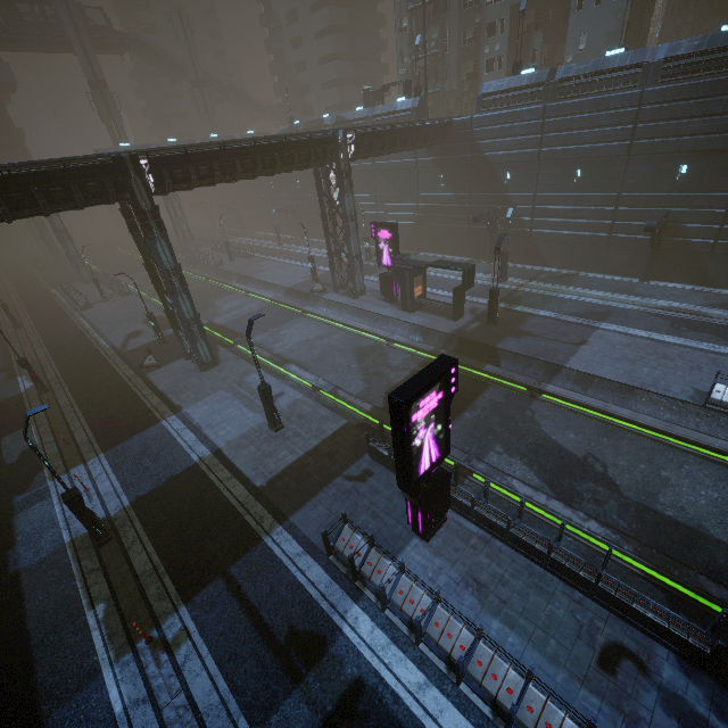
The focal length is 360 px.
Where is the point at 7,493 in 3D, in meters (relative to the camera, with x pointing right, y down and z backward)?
(-15.68, 5.68, -16.00)

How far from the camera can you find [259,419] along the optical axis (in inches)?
722

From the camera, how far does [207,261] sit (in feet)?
154

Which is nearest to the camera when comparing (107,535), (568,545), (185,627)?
(185,627)

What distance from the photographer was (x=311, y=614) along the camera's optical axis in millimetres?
10391

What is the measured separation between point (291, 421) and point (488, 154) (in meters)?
28.2

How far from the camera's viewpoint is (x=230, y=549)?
12406mm

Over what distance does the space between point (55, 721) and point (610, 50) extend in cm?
4156

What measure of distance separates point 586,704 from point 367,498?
768 centimetres

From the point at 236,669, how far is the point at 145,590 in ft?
13.9

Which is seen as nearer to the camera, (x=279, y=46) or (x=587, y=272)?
(x=587, y=272)

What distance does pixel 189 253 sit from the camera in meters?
51.7

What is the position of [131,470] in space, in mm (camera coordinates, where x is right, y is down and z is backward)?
(-10415, 4762, -16297)

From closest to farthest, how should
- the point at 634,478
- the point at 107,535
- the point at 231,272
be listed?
the point at 107,535
the point at 634,478
the point at 231,272

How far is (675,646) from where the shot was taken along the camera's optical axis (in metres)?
8.66

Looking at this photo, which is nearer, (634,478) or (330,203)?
(634,478)

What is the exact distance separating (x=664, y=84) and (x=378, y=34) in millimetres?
53804

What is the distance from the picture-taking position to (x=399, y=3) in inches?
1730

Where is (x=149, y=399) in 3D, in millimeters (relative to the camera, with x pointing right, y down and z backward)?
(-12435, 2078, -21109)

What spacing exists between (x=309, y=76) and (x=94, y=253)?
163 feet

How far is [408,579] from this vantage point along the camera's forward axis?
33.4 ft

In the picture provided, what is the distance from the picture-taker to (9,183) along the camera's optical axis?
14.4m
